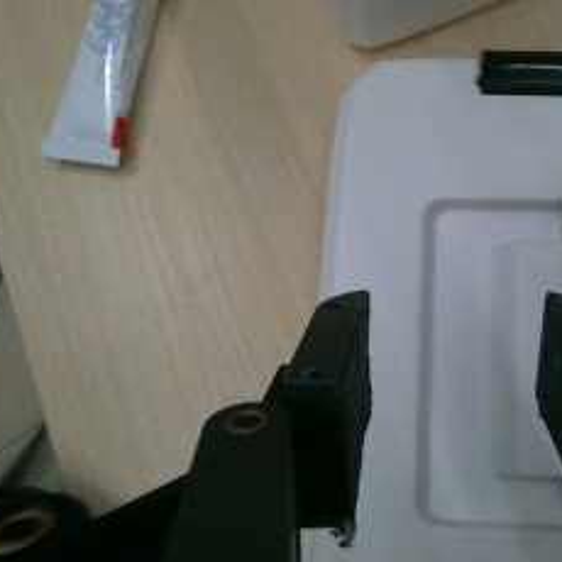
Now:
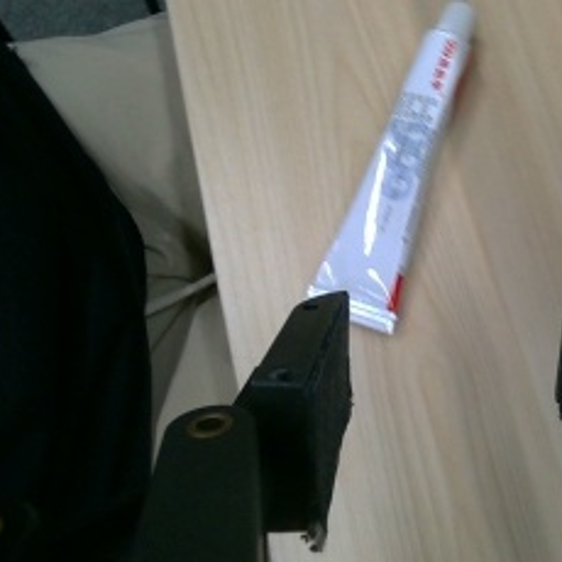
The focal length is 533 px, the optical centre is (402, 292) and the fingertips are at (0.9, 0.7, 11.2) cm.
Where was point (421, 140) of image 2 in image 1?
[124, 3]
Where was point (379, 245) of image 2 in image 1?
[98, 94]
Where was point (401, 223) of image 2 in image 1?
[114, 74]
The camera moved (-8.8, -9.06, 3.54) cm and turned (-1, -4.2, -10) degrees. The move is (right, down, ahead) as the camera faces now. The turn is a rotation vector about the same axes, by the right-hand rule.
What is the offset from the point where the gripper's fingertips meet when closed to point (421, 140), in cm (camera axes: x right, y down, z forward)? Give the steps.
Match in image 1: (124, 3)
Lens distortion: small
With the camera's turn undone = (124, 3) rotated by (1, 4.2, 10) degrees = (222, -40)
Parallax in x = 222 − 421 = -199 px
Pixels from centre = 222 − 402 = -180 px
Depth = (focal length × move right − pixels from centre × move ahead) ÷ parallax = (533 × (-8.8) − (-180) × 3.54) ÷ (-199) = (-4690.4 − (-637.2)) ÷ (-199) = -4053.2 ÷ (-199) = 20.4 cm
Right of the camera = (x − centre x) × depth ÷ focal length = (421 − 402) × 20.4 ÷ 533 = 0.7 cm
Down from the camera = (y − centre y) × depth ÷ focal length = (140 − 292) × 20.4 ÷ 533 = -5.8 cm
Offset = (right, down, depth) − fingertips = (0.7, -5.8, 20.4) − (0.9, 0.7, 11.2) = (-0.2, -6.5, 9.2) cm
If I closed now, would that point be between the fingertips? no
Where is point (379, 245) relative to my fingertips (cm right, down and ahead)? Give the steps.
Match in image 1: (98, 94)
Lens distortion: small
With the camera's turn undone = (98, 94) rotated by (1, 4.2, 10) degrees = (184, 45)
Parallax in y = 45 − 245 = -200 px
Pixels from centre = 45 − 292 = -247 px
Depth = (focal length × move down − pixels from centre × move ahead) ÷ parallax = (533 × (-9.06) − (-247) × 3.54) ÷ (-200) = (-4828.98 − (-874.38)) ÷ (-200) = -3954.6 ÷ (-200) = 19.8 cm
Right of the camera = (x − centre x) × depth ÷ focal length = (379 − 402) × 19.8 ÷ 533 = -0.9 cm
Down from the camera = (y − centre y) × depth ÷ focal length = (245 − 292) × 19.8 ÷ 533 = -1.7 cm
Offset = (right, down, depth) − fingertips = (-0.9, -1.7, 19.8) − (0.9, 0.7, 11.2) = (-1.8, -2.4, 8.6) cm
If I closed now, would that point be between the fingertips? no
